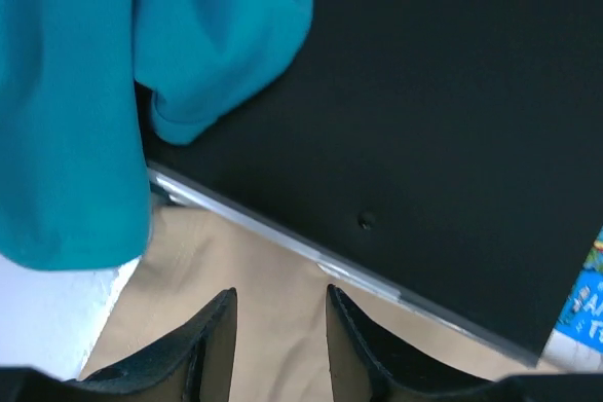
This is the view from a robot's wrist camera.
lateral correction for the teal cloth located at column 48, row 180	left
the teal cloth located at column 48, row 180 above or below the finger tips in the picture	above
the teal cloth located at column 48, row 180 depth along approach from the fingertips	3.1 cm
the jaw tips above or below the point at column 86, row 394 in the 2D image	above
